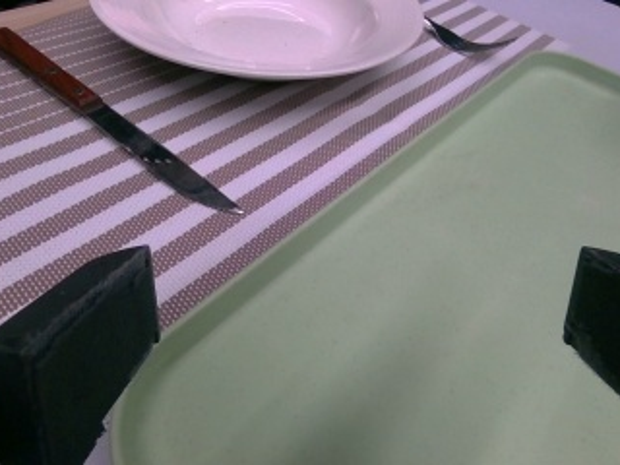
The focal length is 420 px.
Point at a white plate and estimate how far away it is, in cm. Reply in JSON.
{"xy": [262, 39], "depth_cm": 28.6}
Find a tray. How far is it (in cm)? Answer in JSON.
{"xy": [376, 353], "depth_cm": 15.5}
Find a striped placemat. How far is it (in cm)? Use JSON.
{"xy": [37, 198], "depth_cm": 18.6}
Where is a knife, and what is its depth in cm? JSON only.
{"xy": [171, 169], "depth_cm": 20.4}
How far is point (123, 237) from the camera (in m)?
0.18
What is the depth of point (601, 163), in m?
0.25
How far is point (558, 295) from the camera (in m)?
0.18
